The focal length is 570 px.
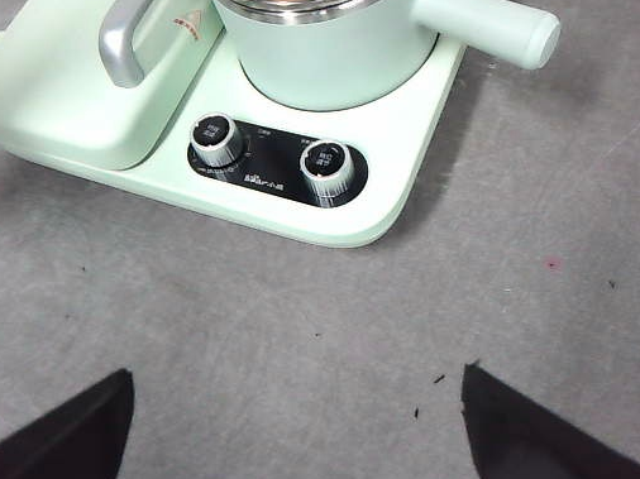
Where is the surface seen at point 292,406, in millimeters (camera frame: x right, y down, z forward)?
(-18, 110, 372)

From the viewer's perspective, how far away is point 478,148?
17.15 inches

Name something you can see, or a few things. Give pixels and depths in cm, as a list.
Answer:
- grey table (262, 367): 38.8 cm

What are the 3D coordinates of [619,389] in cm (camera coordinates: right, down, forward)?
(17.7, 8.9, 34.5)

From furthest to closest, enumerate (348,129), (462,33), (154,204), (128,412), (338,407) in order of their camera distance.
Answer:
(154,204)
(348,129)
(338,407)
(462,33)
(128,412)

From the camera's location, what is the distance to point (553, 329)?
14.45 inches

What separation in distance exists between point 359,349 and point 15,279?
28.6 cm

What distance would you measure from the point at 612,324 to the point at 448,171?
0.497ft

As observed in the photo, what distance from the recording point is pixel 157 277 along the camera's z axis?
43.4cm

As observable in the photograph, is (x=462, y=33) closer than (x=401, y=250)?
Yes

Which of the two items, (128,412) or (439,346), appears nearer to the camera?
(128,412)

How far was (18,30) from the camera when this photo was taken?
17.85 inches

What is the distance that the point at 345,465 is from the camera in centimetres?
35.1

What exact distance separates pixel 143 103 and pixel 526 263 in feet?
0.938

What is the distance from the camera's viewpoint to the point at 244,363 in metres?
0.391

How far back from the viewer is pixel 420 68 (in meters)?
0.407

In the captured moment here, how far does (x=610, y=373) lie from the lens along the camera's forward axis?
1.147ft

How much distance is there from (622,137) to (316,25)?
23.7 cm
